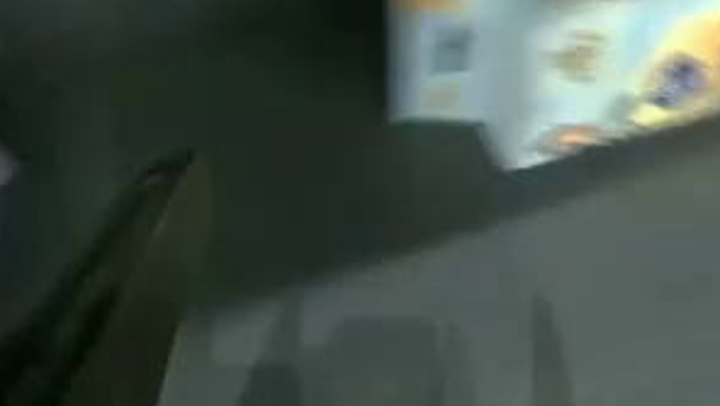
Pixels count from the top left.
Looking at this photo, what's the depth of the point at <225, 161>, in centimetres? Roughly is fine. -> 42 cm from the camera.
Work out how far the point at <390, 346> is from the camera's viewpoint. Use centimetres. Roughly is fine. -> Depth: 35 cm.
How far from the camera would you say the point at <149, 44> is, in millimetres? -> It's about 467 mm away.
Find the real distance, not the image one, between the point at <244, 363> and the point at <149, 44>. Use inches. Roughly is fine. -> 8 in or so.
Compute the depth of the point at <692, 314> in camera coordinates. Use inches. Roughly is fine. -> 14 in.
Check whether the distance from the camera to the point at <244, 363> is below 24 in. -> yes
